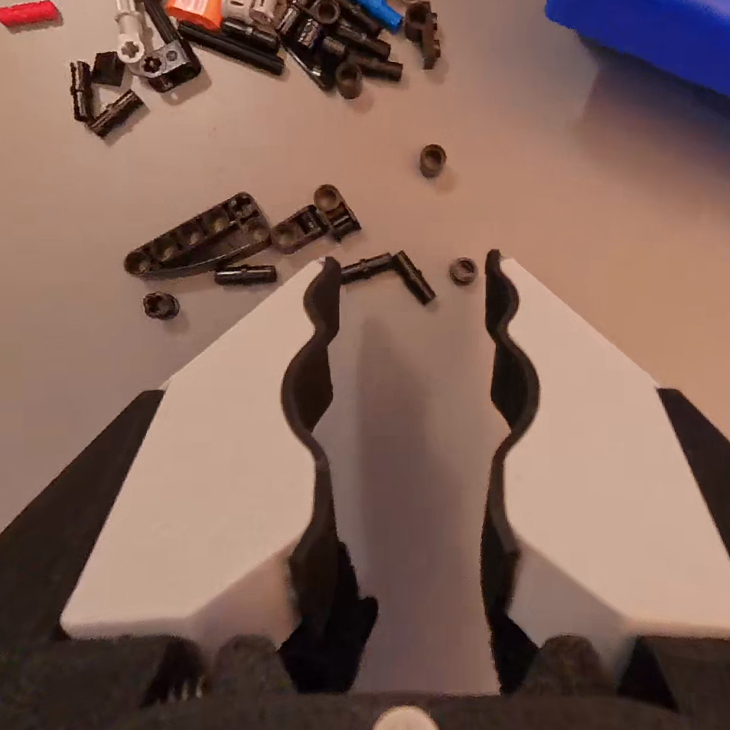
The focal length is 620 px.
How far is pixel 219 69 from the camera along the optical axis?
177 millimetres

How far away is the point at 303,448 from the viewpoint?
0.275 feet

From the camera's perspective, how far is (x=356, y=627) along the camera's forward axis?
176 mm

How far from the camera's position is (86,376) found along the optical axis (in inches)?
7.07

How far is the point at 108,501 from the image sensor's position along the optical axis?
3.10 inches

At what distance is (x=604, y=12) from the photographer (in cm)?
13.4

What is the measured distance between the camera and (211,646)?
68 mm

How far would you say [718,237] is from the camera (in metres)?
0.17

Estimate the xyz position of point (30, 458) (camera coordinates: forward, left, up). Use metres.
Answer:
(0.180, 0.091, -0.024)

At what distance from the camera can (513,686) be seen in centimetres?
17.3
